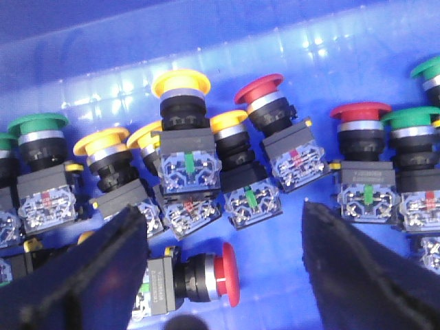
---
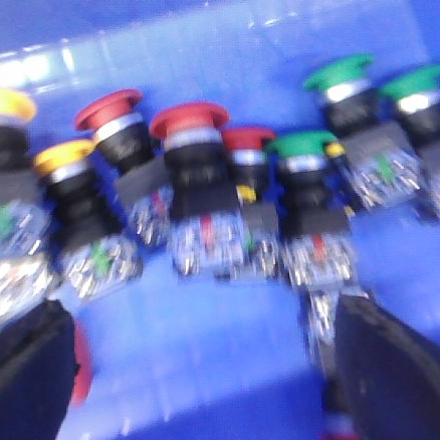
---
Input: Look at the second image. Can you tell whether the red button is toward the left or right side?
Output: Left.
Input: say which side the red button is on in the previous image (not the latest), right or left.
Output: Right.
